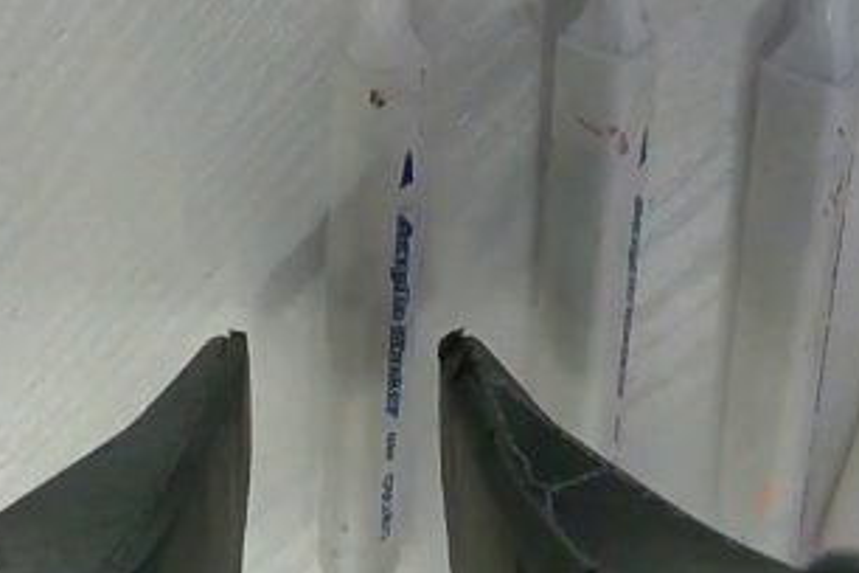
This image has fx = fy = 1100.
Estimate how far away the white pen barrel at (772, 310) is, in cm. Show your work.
True span ≈ 1.2 cm
Edges: (736, 306), (825, 317)
Apparent span = √((825 − 736)² + (317 − 306)²) = 90 px
Depth = focal length × true span / apparent span = 1100 × 1.2 / 90 = 14.7 cm
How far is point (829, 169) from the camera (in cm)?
13.9
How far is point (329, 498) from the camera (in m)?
0.175
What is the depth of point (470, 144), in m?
0.147
